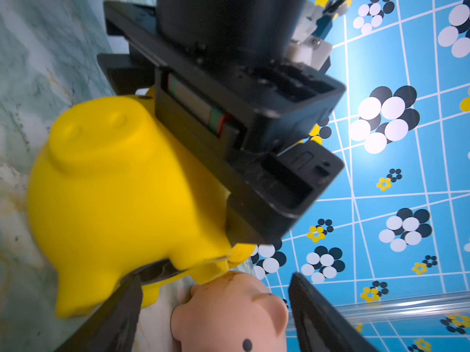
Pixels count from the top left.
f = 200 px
I'm aiming for the pale pink piggy bank at pixel (233,317): left or right from here?
right
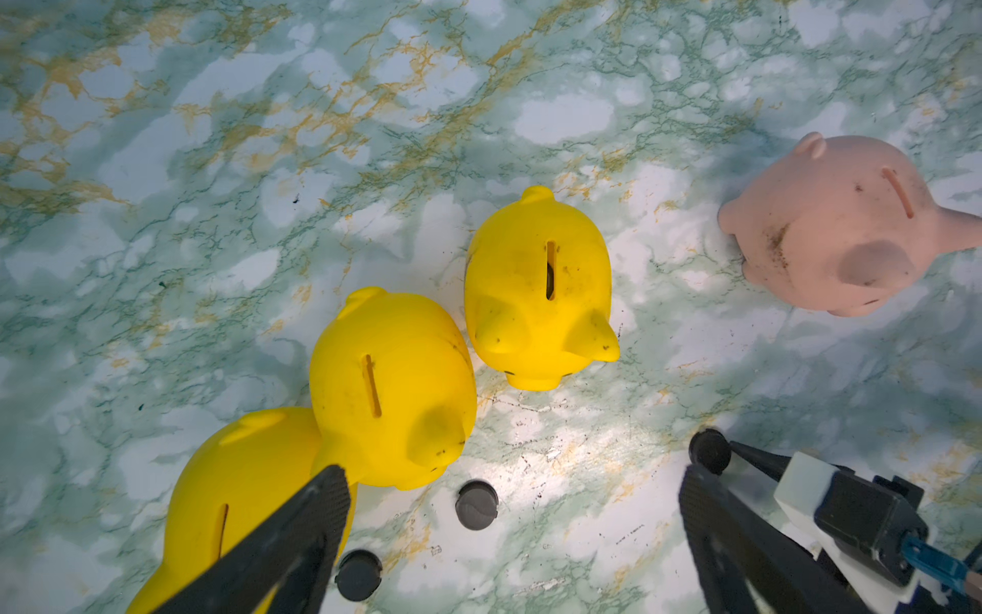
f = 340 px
I'm aiming for the pale pink piggy bank at pixel (840,226): left or right from here?
right
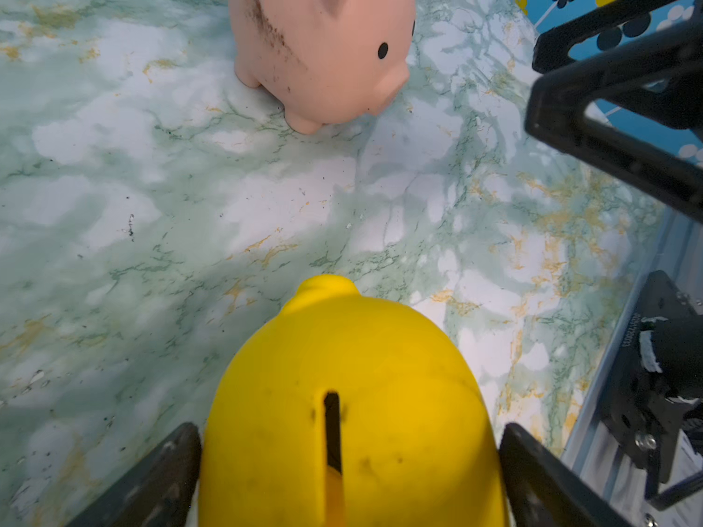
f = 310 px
I'm aiming for the pale pink piggy bank at pixel (324,51): left or right from here?
left
